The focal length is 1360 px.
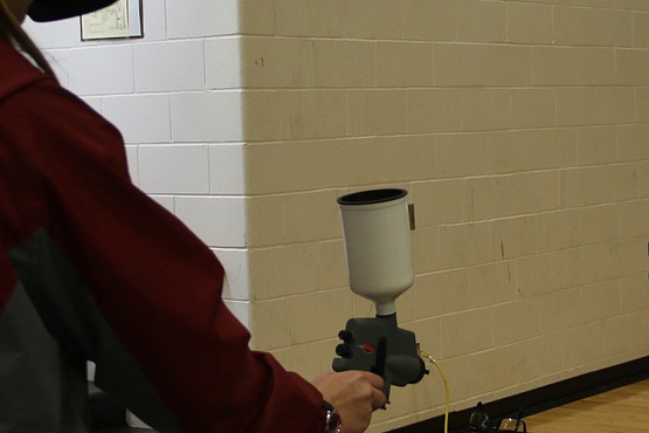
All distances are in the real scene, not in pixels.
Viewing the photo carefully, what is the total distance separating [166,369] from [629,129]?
5.24m

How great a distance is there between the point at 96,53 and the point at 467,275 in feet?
5.43

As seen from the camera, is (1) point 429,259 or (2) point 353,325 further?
(1) point 429,259

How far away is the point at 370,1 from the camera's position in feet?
16.2

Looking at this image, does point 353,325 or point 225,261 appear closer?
point 353,325

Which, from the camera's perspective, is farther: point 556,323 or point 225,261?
point 556,323

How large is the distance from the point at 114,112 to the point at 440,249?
133 cm

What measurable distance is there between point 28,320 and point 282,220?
3378 mm

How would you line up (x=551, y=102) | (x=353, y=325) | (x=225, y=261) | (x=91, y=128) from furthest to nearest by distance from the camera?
(x=551, y=102), (x=225, y=261), (x=353, y=325), (x=91, y=128)

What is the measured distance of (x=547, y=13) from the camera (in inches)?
226

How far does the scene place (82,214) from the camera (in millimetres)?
1245

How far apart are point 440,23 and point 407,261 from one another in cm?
334

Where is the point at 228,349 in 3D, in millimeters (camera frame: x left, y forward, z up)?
(92, 1320, -128)

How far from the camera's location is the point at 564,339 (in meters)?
5.91

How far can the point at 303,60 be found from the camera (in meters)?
4.70

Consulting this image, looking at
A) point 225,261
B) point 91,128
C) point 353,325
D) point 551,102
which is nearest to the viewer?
point 91,128

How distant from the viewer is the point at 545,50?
5736 mm

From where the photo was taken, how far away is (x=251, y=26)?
453 cm

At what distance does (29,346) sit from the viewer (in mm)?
1253

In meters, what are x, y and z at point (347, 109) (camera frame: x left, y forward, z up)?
(-0.08, 4.85, 0.38)

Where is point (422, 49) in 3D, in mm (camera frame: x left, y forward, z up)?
(-372, 5142, 630)

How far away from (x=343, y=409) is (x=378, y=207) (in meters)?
0.48

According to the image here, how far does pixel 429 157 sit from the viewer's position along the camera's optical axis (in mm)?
5189
